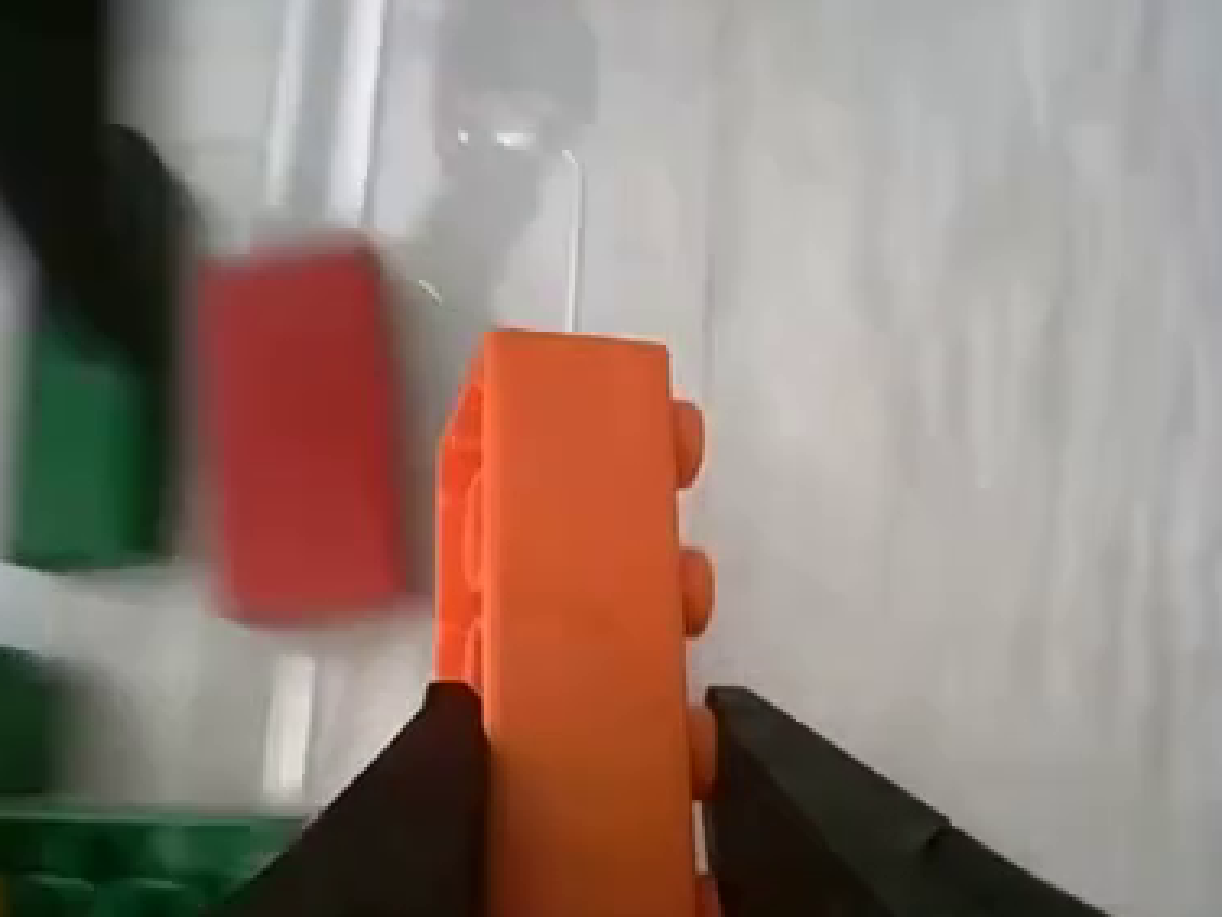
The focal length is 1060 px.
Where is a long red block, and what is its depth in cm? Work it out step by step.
Location: (297, 362)
Edge pixels: (285, 252), (317, 618)
Span in pixels = sqrt((317 - 285)**2 + (618 - 252)**2) = 367 px
Actual span ~ 6.0 cm
Distance from the camera = focal length * actual span / span in pixels = 1060 * 6.0 / 367 = 17.3 cm
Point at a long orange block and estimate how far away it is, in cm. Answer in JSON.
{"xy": [570, 580], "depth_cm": 9.3}
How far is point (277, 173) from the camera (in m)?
0.19
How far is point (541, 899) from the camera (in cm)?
8.5
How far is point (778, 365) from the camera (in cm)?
16.8
